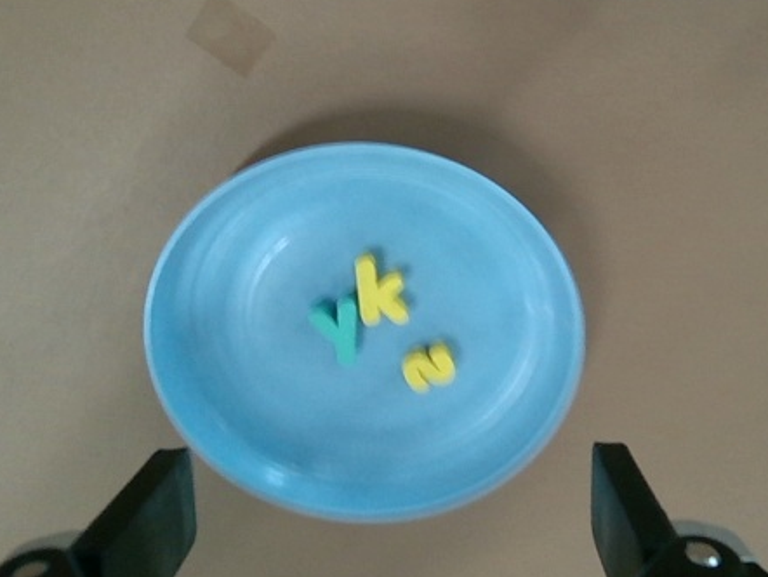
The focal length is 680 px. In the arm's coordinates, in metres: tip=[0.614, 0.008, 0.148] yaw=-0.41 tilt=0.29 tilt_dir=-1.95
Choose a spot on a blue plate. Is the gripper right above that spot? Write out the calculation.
Blue plate: at (225, 424)
Where the gripper would land: (410, 222)
Offset right in the image ≈ -0.094 m
Offset up in the image ≈ -0.098 m
Image right, in the arm's axes = (cos(yaw), sin(yaw)) = (cos(-0.41), sin(-0.41)) = (0.917, -0.399)
Image up, in the arm's axes = (-sin(yaw), cos(yaw)) = (0.399, 0.917)
Move = offset right · image right + offset up · image up = -0.094 · (0.917, -0.399) + (-0.098) · (0.399, 0.917) = (-0.125, -0.052) m
New position = tip + move = (0.614, 0.008) + (-0.125, -0.052) = (0.489, -0.044) m
Length of the move = √((-0.125)² + (-0.052)²) = 0.135 m
Lined up (within 0.02 m)? 0.135 ≥ 0.02, so no
